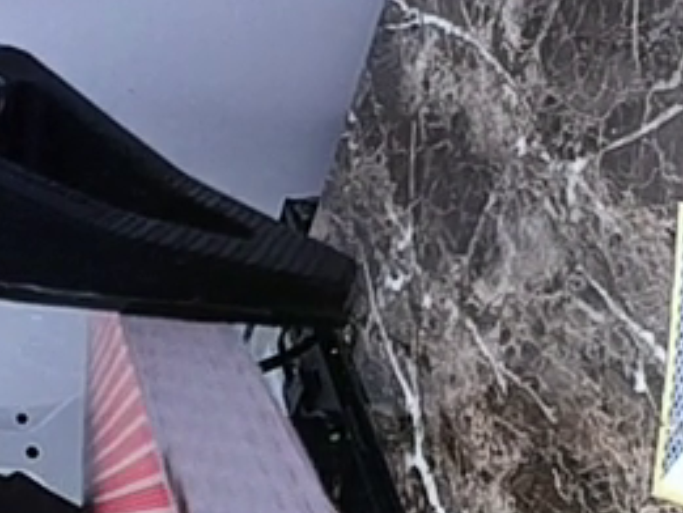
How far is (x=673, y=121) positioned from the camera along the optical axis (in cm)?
29.1

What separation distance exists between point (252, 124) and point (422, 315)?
218 millimetres

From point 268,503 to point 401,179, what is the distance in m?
0.418

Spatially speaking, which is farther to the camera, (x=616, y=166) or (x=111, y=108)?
(x=111, y=108)

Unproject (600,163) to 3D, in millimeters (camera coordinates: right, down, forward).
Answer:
(98, -34, 329)

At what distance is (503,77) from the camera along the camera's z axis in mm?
396

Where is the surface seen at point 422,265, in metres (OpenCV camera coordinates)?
(0.041, 0.005, 0.456)

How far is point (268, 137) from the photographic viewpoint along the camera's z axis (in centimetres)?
61.3

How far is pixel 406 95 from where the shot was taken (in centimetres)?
49.0

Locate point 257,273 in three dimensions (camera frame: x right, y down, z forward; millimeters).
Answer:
(-10, 2, 112)

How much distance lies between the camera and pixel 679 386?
25.3 centimetres

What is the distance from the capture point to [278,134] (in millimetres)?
614

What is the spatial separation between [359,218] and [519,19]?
185mm

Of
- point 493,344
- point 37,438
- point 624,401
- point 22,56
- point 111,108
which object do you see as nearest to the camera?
point 22,56

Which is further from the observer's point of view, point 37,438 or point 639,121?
point 37,438

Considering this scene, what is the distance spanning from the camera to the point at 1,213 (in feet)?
0.334

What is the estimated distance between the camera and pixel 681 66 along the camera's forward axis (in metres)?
0.288

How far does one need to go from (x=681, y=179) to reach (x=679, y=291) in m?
0.049

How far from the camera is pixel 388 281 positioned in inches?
19.50

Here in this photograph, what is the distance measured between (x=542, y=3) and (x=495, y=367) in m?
0.158

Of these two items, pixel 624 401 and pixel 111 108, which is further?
pixel 111 108

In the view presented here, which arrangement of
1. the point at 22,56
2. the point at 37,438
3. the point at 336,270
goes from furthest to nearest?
the point at 37,438 > the point at 22,56 > the point at 336,270

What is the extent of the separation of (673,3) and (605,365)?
13.1cm
